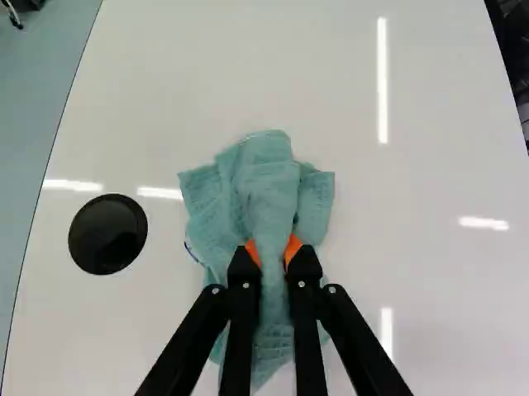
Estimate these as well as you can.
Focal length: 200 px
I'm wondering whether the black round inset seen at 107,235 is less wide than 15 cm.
yes

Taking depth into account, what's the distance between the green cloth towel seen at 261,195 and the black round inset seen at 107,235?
~18.9 cm

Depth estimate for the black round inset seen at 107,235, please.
~21.6 cm

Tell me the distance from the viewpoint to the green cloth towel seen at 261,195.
~15.3 cm

